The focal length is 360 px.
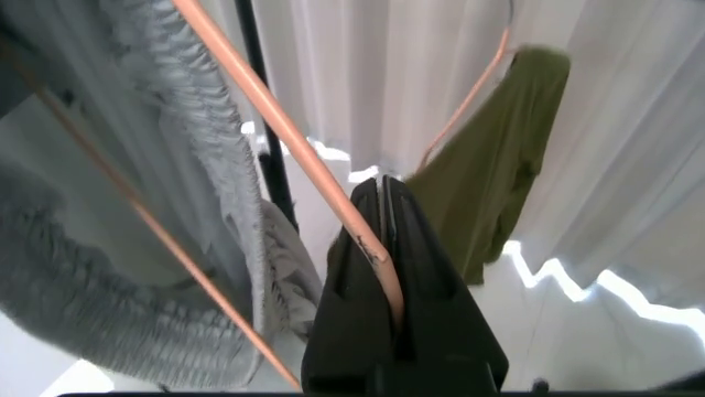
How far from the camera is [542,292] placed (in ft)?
4.112

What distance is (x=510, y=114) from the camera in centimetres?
42.3

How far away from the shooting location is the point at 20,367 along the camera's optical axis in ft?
3.653

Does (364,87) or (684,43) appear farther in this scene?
(364,87)

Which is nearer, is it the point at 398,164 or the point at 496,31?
the point at 496,31

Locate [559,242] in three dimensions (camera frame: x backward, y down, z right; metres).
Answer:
(-1.217, 0.156, 0.731)

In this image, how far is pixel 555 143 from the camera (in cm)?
100.9

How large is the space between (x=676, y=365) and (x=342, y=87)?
1.444m

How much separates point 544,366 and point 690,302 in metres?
0.528

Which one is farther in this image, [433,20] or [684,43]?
[433,20]

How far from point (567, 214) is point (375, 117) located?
2.446ft

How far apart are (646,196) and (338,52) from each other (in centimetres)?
103.4

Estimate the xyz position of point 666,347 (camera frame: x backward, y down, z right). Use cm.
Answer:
(-112.1, 48.8, 103.0)

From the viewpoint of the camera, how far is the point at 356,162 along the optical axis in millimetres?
1571

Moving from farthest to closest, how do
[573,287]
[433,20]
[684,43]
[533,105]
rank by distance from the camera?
[573,287] > [433,20] > [684,43] > [533,105]

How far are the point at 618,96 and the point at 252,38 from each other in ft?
2.798

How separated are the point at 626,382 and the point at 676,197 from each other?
577mm

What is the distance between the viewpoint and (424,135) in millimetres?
1282

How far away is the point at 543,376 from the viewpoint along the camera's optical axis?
1.071 meters

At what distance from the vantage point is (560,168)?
1.074 metres

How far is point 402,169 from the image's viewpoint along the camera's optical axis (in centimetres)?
147.3

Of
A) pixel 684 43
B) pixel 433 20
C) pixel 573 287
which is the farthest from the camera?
pixel 573 287

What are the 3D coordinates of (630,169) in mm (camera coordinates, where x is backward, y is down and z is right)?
(-930, -73, 753)
